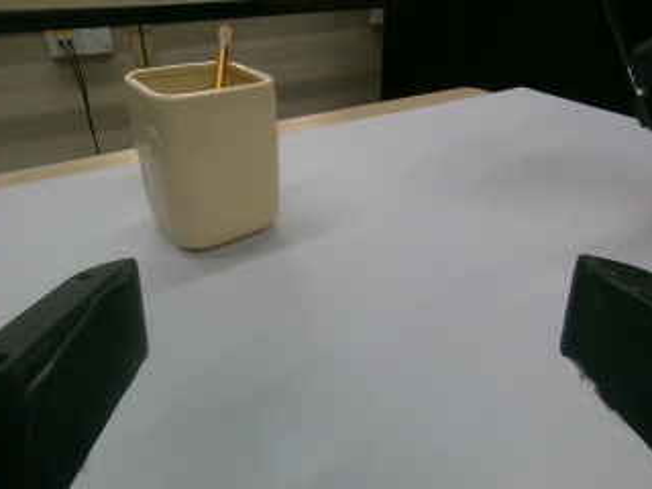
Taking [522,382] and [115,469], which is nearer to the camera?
[115,469]

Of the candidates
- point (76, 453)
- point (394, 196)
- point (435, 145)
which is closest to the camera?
point (76, 453)

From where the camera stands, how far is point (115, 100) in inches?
53.64

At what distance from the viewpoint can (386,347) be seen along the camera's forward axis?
0.793ft

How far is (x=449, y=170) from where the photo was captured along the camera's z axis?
1.440ft

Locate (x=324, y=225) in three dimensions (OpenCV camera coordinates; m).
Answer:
(-0.001, -0.015, 0.346)

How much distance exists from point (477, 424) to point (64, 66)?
144.2 centimetres

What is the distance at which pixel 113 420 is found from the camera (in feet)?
0.652

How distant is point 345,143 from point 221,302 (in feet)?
0.921

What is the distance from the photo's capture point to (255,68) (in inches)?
63.08

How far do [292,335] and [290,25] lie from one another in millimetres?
1600

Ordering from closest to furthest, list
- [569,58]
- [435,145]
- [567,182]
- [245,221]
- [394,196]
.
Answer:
[245,221] → [394,196] → [567,182] → [435,145] → [569,58]

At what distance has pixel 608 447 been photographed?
19.7 cm

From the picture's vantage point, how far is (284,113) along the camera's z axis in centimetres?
176.4

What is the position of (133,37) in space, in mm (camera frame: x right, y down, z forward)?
(-585, -629, 1316)

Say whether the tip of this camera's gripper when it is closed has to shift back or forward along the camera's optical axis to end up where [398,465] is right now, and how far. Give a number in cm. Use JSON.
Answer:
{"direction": "forward", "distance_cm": 7.2}

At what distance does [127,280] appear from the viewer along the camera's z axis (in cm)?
8.3

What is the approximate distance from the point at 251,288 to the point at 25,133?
52.27 inches

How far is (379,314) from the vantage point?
0.863ft

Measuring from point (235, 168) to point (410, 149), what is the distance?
0.820 ft

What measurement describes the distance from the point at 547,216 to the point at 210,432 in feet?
1.005

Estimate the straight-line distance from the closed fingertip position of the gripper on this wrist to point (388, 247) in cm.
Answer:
21.3

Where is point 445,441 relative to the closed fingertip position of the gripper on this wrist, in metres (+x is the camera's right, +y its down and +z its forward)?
(0.047, 0.080, 0.083)

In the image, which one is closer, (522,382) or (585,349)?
(585,349)

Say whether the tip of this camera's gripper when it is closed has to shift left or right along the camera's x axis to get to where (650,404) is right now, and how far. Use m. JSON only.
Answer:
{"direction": "right", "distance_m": 0.044}

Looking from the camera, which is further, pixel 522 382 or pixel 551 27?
pixel 551 27

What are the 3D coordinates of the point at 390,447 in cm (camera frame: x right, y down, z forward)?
(2.8, 8.8, 19.3)
